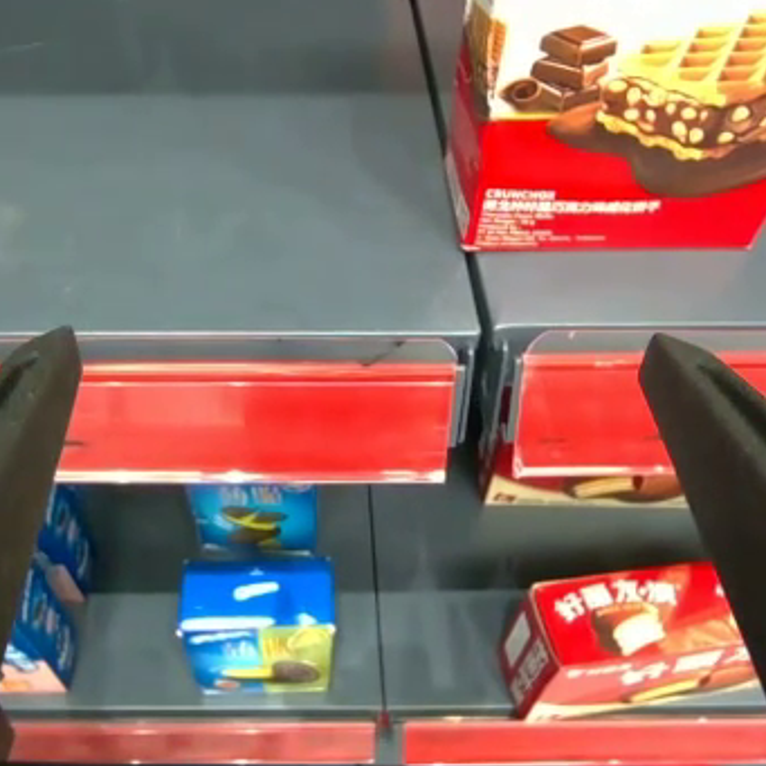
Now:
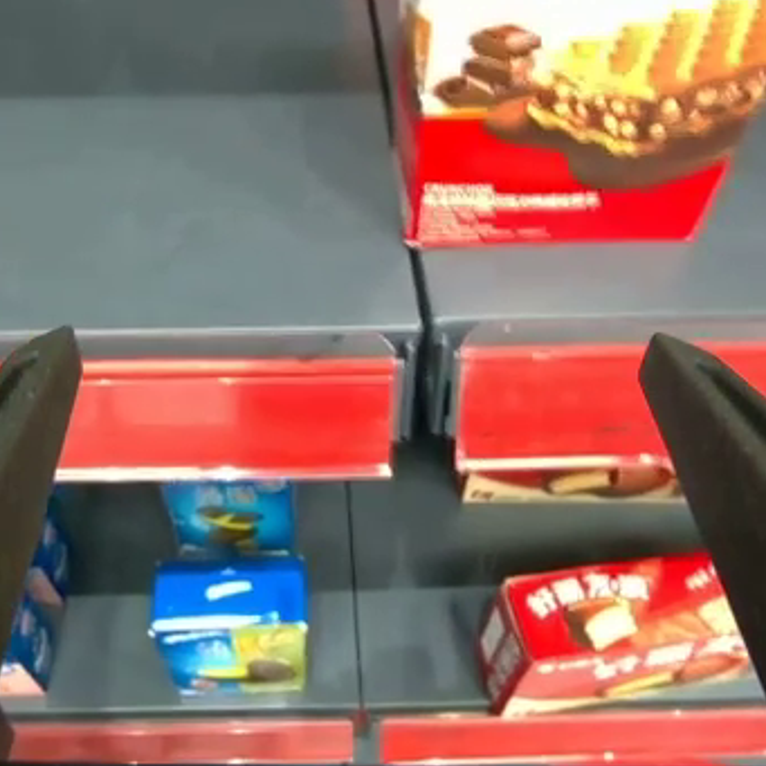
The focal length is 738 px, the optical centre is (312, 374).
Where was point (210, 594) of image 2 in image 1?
[237, 594]
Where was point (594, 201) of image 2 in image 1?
[656, 207]
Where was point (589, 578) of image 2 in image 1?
[618, 584]
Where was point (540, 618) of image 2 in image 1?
[567, 623]
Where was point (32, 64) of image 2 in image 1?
[75, 61]
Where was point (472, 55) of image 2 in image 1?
[543, 58]
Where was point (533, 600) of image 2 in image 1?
[561, 605]
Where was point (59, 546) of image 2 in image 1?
[82, 544]
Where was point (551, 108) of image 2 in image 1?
[620, 115]
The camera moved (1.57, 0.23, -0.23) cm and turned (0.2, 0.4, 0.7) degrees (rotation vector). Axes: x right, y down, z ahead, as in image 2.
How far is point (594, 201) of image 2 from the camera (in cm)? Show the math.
Match in image 1: (656, 207)
Lens distortion: small
Corrected for the turn = (656, 207) rotated by (-0.2, -0.4, -0.7) degrees = (647, 206)
Disparity in x = 647 - 594 = 53 px
Pixels from centre = 647 - 312 = 335 px
Depth = (focal length * move right - pixels from centre * move ahead) / disparity = (738 * 1.57 - 335 * (-0.23)) / 53 = (1158.66 - (-77.05)) / 53 = 1235.71 / 53 = 23.3 cm
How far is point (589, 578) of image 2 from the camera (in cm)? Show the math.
Match in image 1: (618, 584)
Lens distortion: small
Corrected for the turn = (618, 584) rotated by (-0.2, -0.4, -0.7) degrees = (615, 582)
Disparity in x = 615 - 589 = 26 px
Pixels from centre = 615 - 312 = 303 px
Depth = (focal length * move right - pixels from centre * move ahead) / disparity = (738 * 1.57 - 303 * (-0.23)) / 26 = (1158.66 - (-69.69)) / 26 = 1228.35 / 26 = 47.2 cm
